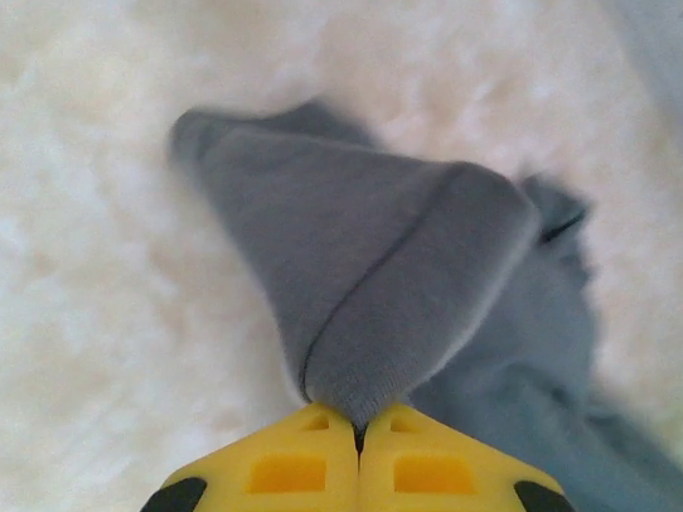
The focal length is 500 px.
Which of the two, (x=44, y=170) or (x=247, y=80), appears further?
(x=247, y=80)

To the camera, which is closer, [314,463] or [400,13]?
[314,463]

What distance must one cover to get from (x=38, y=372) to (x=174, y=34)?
0.572ft

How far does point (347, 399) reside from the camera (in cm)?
8.6

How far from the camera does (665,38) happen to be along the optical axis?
0.435 meters

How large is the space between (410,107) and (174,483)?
0.953 ft

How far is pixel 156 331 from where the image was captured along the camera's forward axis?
252 millimetres

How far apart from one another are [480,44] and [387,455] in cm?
34.0

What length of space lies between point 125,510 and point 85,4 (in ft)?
0.800

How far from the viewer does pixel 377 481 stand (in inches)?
2.54

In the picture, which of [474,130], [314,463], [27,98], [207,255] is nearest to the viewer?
[314,463]

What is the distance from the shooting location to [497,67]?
0.353 m

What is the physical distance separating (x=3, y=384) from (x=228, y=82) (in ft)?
0.585

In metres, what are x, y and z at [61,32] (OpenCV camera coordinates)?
(-0.128, -0.102, 0.226)

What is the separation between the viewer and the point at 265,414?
0.281m

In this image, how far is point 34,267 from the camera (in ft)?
0.741

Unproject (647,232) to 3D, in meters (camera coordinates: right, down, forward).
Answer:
(0.286, -0.022, 0.452)

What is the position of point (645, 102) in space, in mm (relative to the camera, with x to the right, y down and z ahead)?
(282, -142, 444)

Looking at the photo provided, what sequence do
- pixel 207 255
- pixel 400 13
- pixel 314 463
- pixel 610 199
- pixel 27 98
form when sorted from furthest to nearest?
pixel 610 199 > pixel 400 13 > pixel 207 255 > pixel 27 98 > pixel 314 463

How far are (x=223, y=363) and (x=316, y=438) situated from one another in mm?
204

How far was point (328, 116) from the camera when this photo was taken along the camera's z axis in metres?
0.287

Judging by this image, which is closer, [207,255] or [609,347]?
[207,255]

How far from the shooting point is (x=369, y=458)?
70 mm
